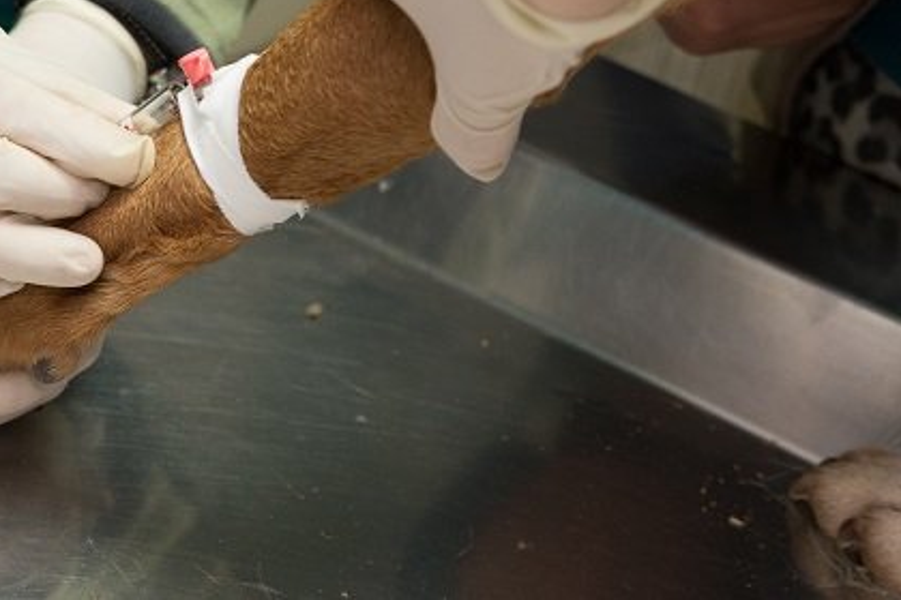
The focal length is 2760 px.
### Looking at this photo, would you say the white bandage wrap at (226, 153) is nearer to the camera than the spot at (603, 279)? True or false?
true

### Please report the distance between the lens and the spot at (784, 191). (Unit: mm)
1265 mm

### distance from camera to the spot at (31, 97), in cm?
97.7 cm

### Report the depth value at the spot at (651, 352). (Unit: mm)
1167 mm

